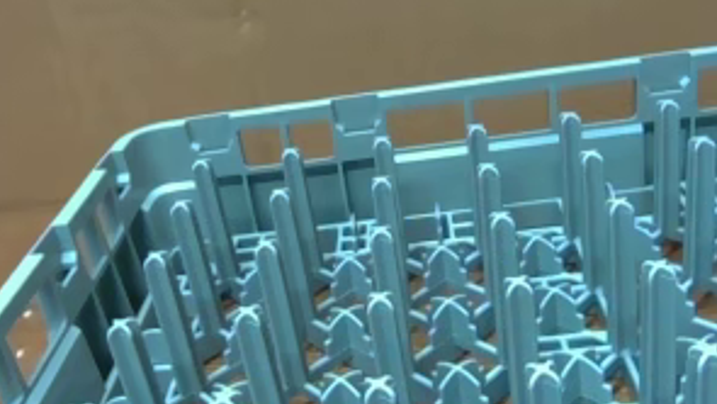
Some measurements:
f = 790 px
Quick one: pixel (618, 88) or pixel (74, 307), which is farther out from the camera?
pixel (618, 88)
What's the depth to pixel (623, 354) (centimeters)? Leave out the unit.
38.7
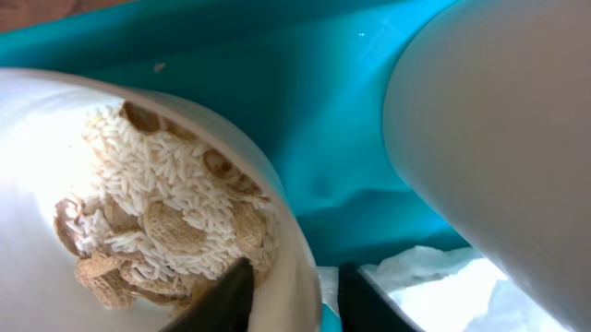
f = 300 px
Quick one: pixel (508, 192) or pixel (338, 30), which is farther out from the camera?
pixel (338, 30)
What's the depth to pixel (144, 83) (centimeters)? Leave out the unit.
10.1
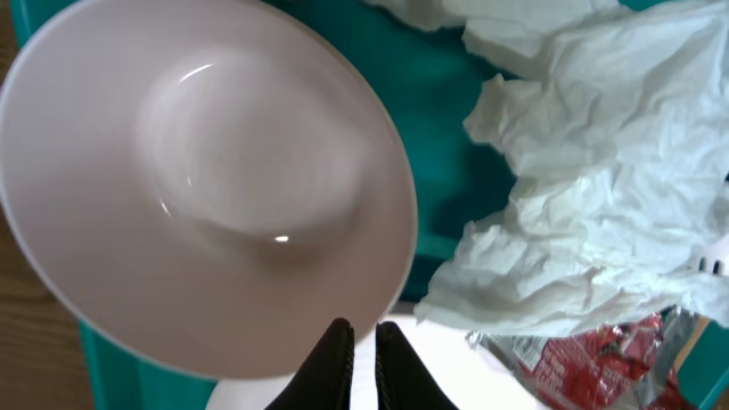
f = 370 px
Quick one: pixel (571, 247) or pixel (571, 153), which is farther out from the camera?
pixel (571, 247)
What's the depth to pixel (373, 63) (centimeters)? Leave out the unit.
13.0
